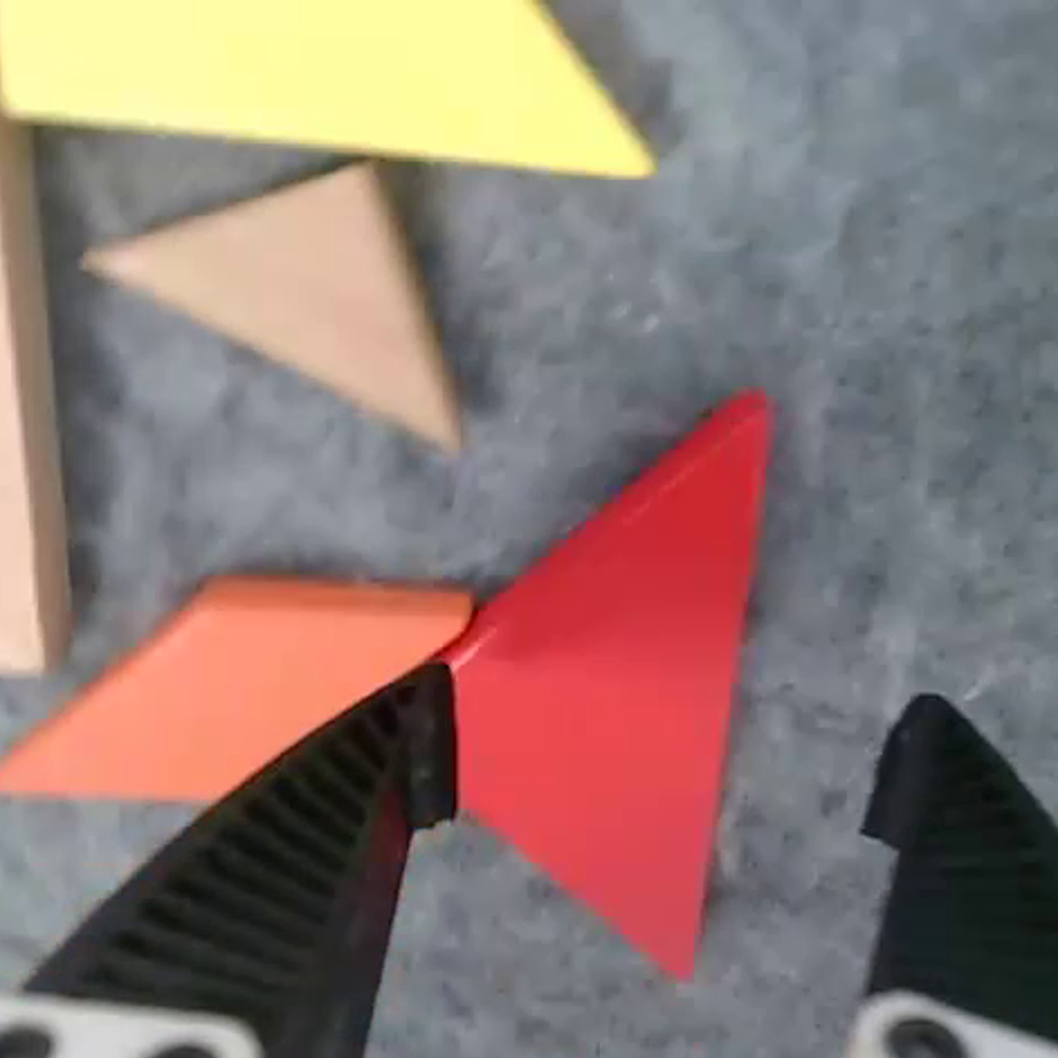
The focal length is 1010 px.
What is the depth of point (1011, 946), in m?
0.084
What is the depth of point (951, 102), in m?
0.113
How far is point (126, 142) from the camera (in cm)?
11.6
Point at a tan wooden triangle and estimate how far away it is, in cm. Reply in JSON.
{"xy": [297, 270], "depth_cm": 11.3}
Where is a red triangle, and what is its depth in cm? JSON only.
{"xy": [596, 672], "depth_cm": 13.9}
